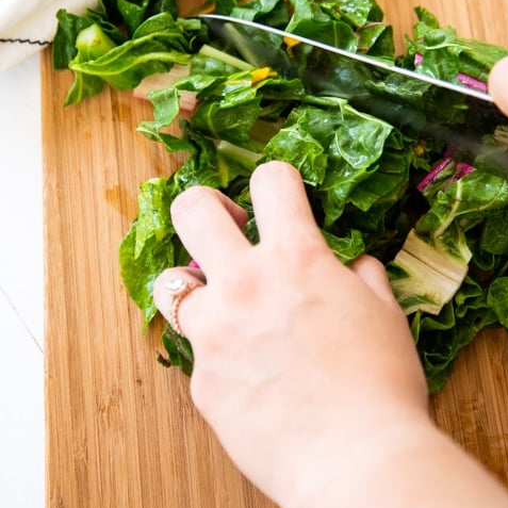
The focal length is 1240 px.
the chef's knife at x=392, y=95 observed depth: 55.8 cm
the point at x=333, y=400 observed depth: 44.4 cm
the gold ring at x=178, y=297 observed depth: 50.3 cm
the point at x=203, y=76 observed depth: 57.4 cm
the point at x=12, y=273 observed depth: 62.3 cm
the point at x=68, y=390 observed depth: 58.7 cm
